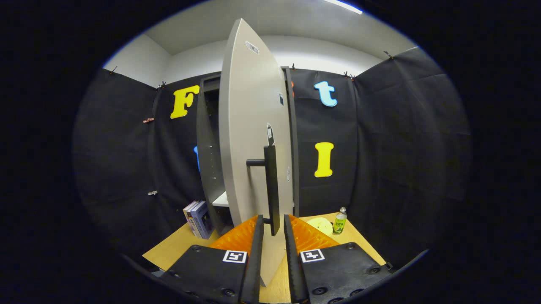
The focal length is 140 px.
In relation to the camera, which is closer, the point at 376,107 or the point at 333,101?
the point at 376,107

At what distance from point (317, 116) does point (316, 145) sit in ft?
0.922

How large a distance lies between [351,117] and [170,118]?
1598mm

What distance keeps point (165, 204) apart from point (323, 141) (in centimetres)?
147.4

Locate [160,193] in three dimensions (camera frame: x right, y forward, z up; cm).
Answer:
(-95.1, 84.2, -34.9)

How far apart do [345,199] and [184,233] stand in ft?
4.398

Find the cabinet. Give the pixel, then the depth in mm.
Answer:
(209, 156), 563 mm

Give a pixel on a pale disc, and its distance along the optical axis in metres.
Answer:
(320, 226), 0.687 metres

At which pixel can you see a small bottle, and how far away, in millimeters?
[340,221], 626 millimeters

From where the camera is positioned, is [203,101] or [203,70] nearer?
[203,101]

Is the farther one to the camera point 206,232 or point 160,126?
point 160,126

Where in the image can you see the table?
(169, 249)

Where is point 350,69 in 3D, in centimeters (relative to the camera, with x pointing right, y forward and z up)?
(86.3, 106.5, 113.7)

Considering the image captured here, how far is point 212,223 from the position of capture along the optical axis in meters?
0.702

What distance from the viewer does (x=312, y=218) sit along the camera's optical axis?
897mm

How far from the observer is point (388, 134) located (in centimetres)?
74.7

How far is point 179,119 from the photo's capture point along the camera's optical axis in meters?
0.916

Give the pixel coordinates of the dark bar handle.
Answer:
[271,185]

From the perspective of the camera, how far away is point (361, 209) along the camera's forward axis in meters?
0.995

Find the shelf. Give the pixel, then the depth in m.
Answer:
(221, 200), 0.546 m

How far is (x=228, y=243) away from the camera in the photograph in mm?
80

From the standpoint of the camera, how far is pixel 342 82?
3.461ft

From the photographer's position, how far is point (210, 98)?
0.569m
